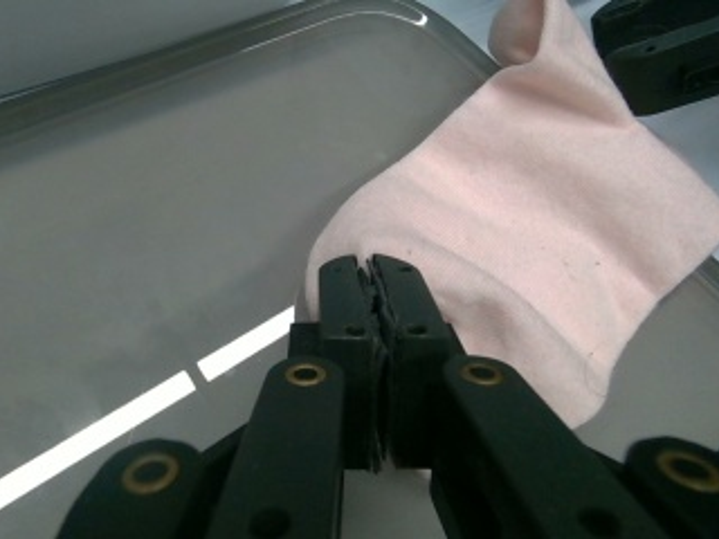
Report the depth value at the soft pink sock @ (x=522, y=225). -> 13.3 centimeters
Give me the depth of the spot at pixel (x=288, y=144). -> 14.9 centimeters
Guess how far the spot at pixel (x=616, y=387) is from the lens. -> 13.5 centimeters
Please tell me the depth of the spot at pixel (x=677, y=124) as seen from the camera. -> 19.8 centimeters
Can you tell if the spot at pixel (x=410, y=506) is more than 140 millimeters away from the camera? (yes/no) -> no
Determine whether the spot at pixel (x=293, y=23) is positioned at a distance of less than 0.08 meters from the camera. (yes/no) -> no
